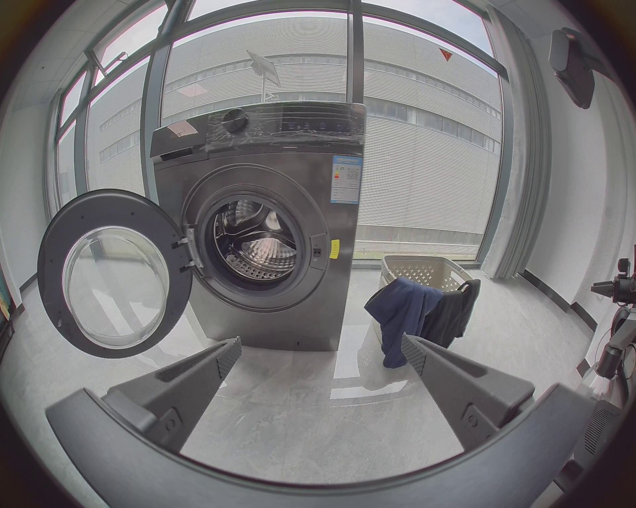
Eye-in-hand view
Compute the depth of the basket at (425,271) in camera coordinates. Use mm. 758 mm
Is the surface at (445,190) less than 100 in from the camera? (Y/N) Y
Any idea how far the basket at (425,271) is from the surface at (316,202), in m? 0.672 m
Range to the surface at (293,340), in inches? 24.2 in
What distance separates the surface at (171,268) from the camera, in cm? 39.2 cm
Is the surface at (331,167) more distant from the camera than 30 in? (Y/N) N
